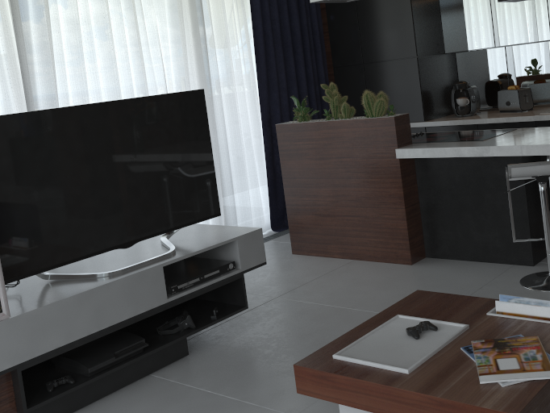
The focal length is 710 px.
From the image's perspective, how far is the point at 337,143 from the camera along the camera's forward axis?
4795 mm

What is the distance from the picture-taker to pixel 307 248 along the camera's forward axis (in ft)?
17.1

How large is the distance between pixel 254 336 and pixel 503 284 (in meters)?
1.41

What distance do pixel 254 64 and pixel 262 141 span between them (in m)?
0.66

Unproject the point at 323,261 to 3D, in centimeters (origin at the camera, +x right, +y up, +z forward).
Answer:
(34, -38, 499)

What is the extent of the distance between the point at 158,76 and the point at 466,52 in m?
2.86

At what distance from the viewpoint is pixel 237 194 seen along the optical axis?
5936 mm

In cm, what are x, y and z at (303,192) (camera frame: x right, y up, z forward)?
(20, 10, 510)

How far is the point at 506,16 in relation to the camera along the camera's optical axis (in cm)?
579

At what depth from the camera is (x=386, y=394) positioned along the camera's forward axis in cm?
223

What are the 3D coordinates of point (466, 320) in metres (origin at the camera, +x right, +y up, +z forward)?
(0.70, -0.41, 2.63)

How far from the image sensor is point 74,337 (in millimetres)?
3137

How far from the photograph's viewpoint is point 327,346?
102 inches

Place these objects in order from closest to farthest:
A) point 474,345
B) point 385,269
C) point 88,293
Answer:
point 474,345
point 88,293
point 385,269

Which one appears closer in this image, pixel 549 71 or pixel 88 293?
pixel 88 293

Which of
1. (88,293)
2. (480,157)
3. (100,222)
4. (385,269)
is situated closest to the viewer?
(88,293)

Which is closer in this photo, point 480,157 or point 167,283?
point 167,283

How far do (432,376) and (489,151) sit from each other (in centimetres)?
209

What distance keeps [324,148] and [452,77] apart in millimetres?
2120

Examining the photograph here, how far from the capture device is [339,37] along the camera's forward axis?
6436 millimetres

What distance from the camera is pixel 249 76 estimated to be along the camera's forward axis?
19.4 feet

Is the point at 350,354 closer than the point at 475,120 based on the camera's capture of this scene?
Yes

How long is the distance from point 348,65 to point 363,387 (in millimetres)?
4573
